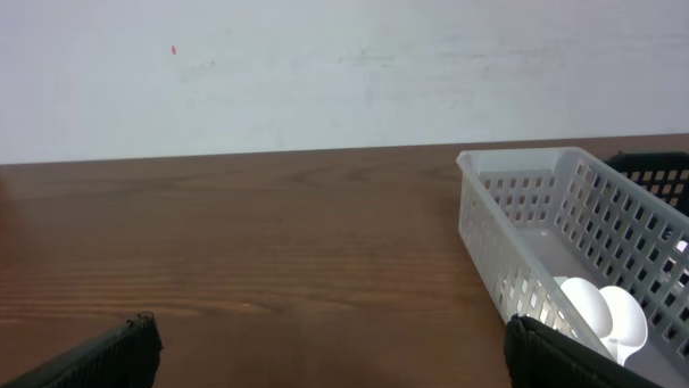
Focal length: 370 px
Robot, how far forward along the gripper's axis is the black basket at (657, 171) from your fingertips (metres)? -> 0.27 meters
to reach the black basket do the jaws go right? (yes/no) -> Yes
